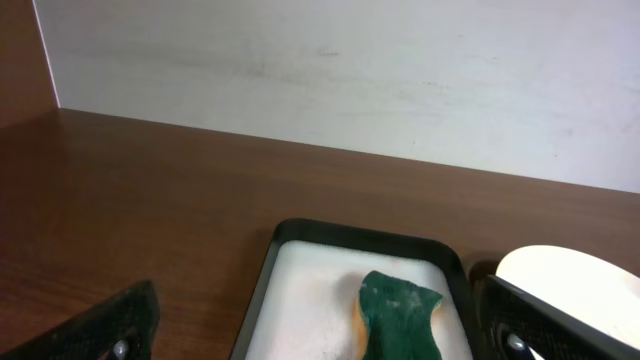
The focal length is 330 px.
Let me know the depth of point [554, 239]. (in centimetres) Maybe 44.7 centimetres.
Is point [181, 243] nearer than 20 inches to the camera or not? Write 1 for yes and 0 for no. 1
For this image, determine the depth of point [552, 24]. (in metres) It's 0.509 metres away.
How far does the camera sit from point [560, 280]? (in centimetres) The depth is 34.3 centimetres.
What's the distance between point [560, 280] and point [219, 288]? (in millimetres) I get 353 millimetres.
